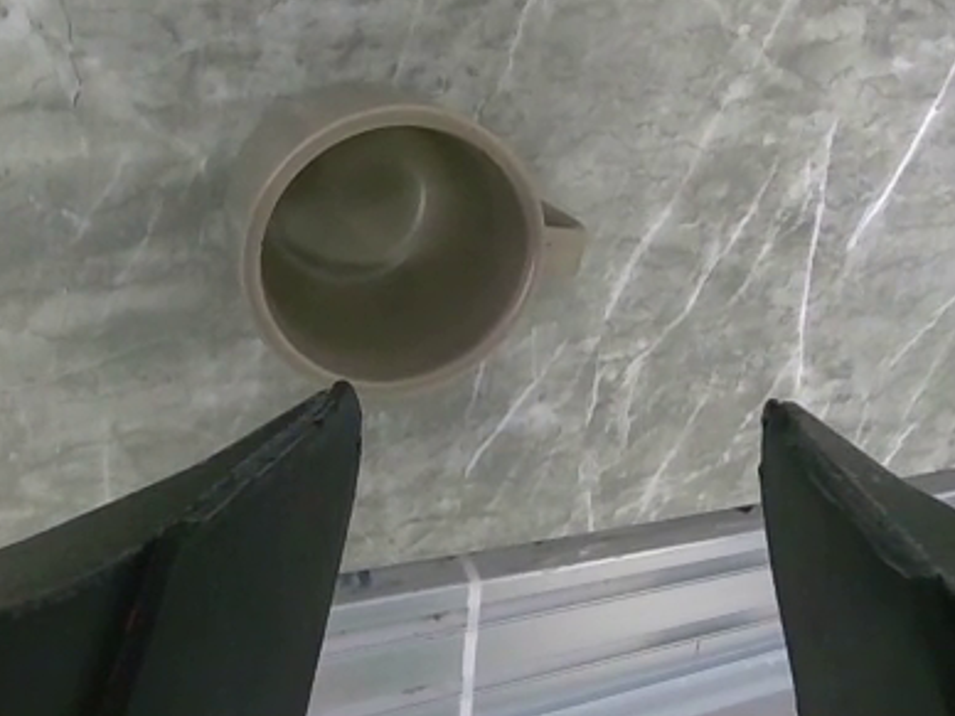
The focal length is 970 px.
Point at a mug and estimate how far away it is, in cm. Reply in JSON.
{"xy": [399, 234], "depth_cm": 25.4}
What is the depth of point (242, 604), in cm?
10.3
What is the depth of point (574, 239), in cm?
23.6
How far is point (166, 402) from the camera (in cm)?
24.9
